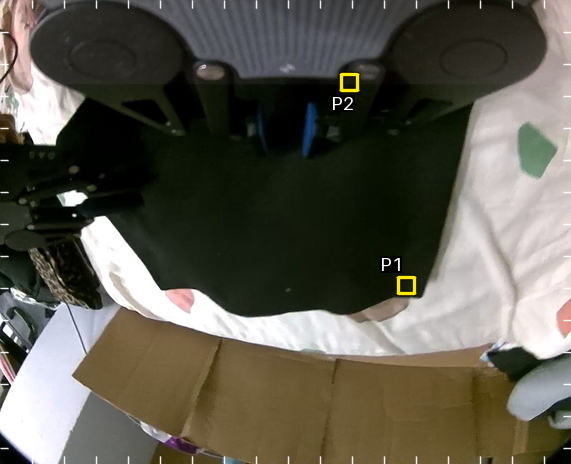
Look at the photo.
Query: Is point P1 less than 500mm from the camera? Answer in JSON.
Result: {"estimate": true}
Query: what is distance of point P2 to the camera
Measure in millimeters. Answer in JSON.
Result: {"estimate_mm": 61}
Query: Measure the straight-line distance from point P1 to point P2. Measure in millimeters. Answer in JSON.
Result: {"estimate_mm": 197}
